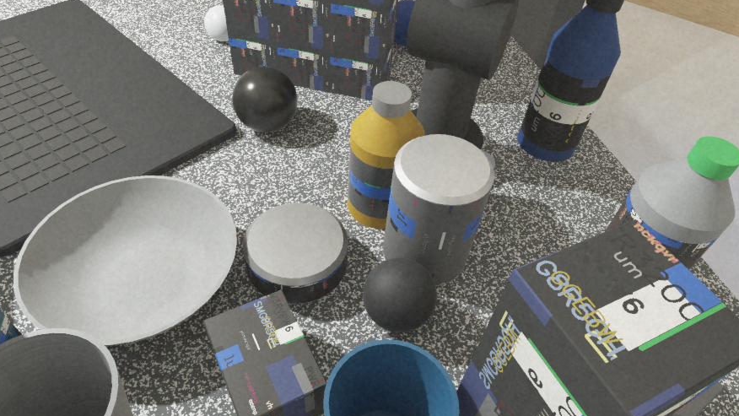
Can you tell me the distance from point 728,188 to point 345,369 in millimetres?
292

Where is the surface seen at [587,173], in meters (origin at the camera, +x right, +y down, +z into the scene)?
(0.228, -0.036, 0.550)

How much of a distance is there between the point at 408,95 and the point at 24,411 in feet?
1.065

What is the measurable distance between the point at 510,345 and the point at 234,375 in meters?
0.178

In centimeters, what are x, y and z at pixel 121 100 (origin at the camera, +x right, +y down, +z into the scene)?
(-26.5, -11.5, 56.2)

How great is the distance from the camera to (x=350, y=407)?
345mm

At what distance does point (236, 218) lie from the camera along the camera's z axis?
0.480 metres

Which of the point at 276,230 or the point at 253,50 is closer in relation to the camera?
the point at 276,230

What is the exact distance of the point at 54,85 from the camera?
22.47 inches

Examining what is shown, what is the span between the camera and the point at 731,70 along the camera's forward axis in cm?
224.3

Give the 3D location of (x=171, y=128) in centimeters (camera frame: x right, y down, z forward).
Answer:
(-20.3, -8.1, 53.8)

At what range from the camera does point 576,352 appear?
0.680ft

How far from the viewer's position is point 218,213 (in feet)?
1.426

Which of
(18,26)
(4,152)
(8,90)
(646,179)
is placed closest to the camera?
(646,179)

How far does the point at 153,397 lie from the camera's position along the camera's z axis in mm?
368

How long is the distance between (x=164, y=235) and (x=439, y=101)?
26.9 centimetres

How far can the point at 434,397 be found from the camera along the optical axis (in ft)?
1.056

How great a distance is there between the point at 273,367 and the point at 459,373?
0.142 meters

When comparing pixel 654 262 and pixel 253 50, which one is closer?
pixel 654 262

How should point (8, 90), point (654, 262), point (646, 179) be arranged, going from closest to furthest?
1. point (654, 262)
2. point (646, 179)
3. point (8, 90)

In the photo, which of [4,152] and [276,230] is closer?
[276,230]

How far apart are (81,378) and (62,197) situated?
8.45 inches

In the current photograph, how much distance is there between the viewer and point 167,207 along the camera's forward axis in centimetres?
45.5
